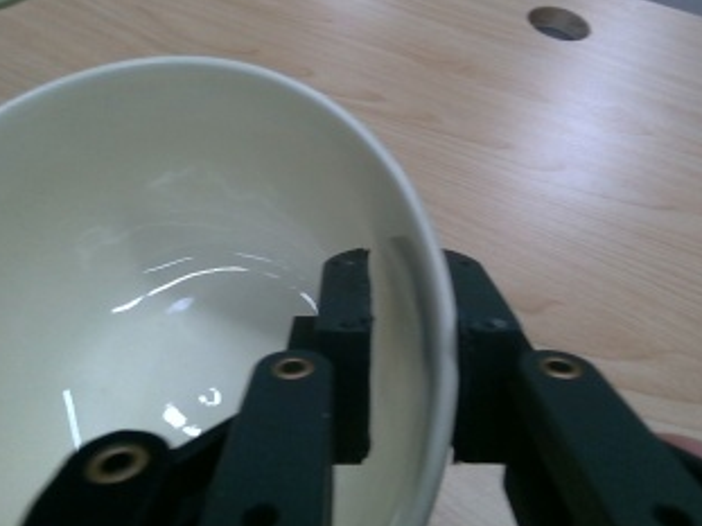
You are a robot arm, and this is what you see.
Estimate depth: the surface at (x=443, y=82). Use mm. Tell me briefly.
The surface at (x=443, y=82) is at a depth of 324 millimeters.
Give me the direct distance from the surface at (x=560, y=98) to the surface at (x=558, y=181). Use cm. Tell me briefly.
A string stretched from the surface at (x=560, y=98) to the surface at (x=558, y=181) would measure 8.1 centimeters.
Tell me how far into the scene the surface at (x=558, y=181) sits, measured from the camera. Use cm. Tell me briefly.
The range from the camera to the surface at (x=558, y=181) is 28.1 centimeters.
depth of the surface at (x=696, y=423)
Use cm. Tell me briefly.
The surface at (x=696, y=423) sits 20.6 centimeters from the camera.
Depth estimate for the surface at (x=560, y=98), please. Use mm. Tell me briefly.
Seen from the camera, the surface at (x=560, y=98) lies at a depth of 326 millimeters.
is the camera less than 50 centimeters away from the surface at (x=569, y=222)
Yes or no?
yes
